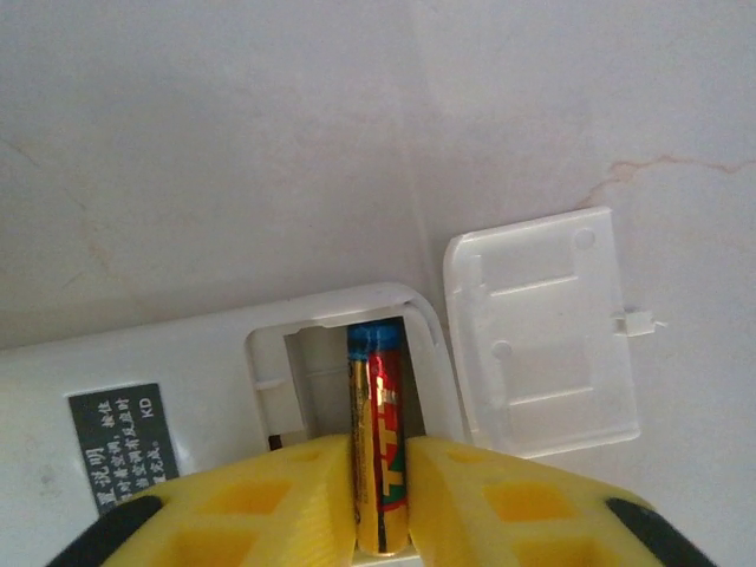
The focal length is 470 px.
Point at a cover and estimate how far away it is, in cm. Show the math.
Pixel: (543, 331)
Opposite edges: (532, 220), (576, 449)
Apparent span = √((576 - 532)² + (449 - 220)²) = 233 px
True span ≈ 4.9 cm
Distance = focal length × true span / apparent span = 470 × 4.9 / 233 = 9.9 cm
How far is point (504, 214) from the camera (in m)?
0.090
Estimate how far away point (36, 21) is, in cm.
8.7
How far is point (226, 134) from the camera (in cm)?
8.9
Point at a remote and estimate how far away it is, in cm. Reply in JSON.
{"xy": [177, 365], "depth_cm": 8.3}
